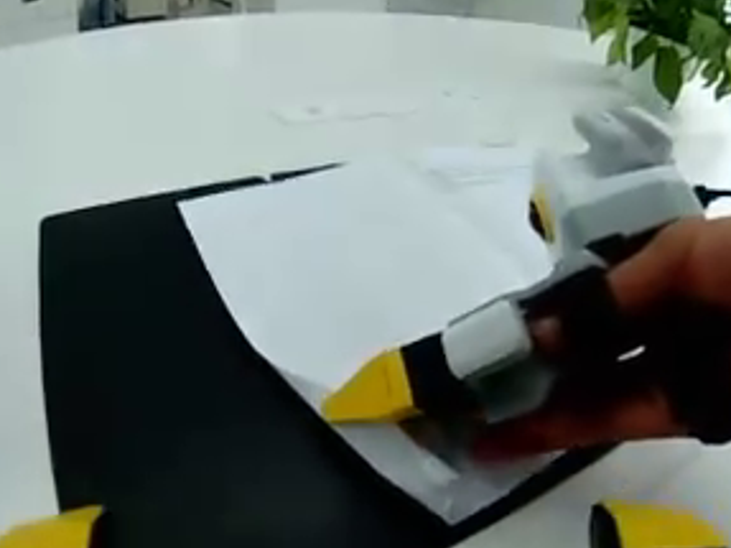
is point column 113, row 1 nearer to camera compared to point column 263, row 398 nope
Measure point column 597, row 192 to point column 475, row 131, straight line. I need it in inches. Just the number. 15.6
How far would I have to move to get from point column 154, row 233 to point column 393, row 493 in a straight line? I need it in inches. Just the number. 9.6
Depth of point column 393, row 493 from the viewer? I need it in inches. Just the number. 8.8
How far away from the viewer does point column 154, row 233 sit? I need it in inches. Just the number. 14.1
Is point column 475, row 131 in front of point column 597, row 192, as seen from the camera? nope
